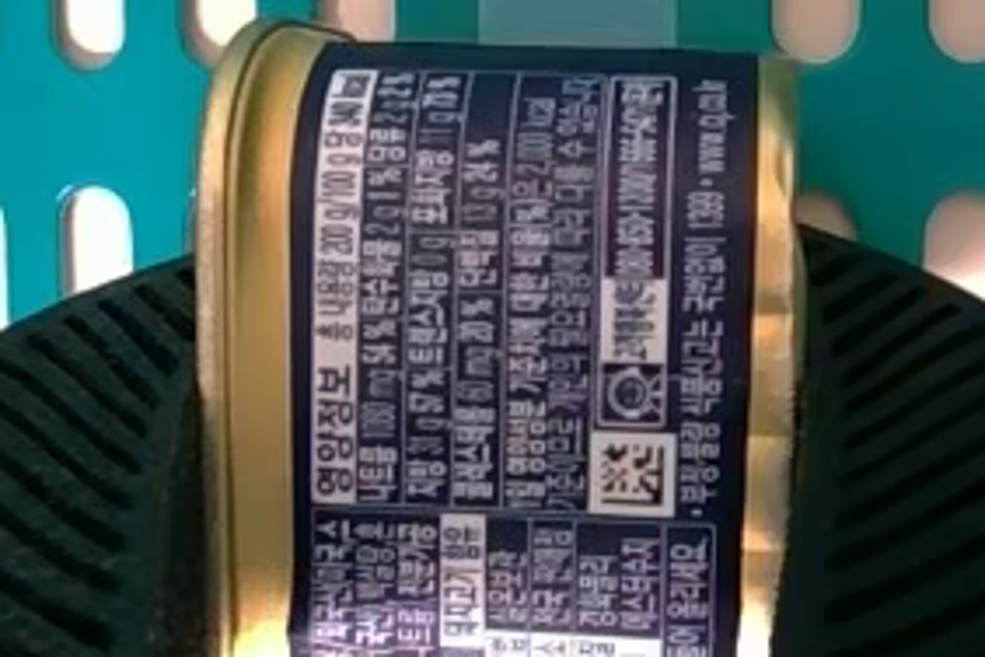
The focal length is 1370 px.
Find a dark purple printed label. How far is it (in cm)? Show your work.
Pixel: (536, 599)
Opposite edges: (301, 539), (737, 549)
Apparent size = √((737 - 301)² + (549 - 539)²) = 436 px
Real size ≈ 3.6 cm
Depth = focal length · real size / apparent size = 1370 · 3.6 / 436 = 11.3 cm
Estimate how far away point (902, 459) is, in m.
0.100
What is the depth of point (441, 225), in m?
0.111
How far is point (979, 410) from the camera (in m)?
0.105
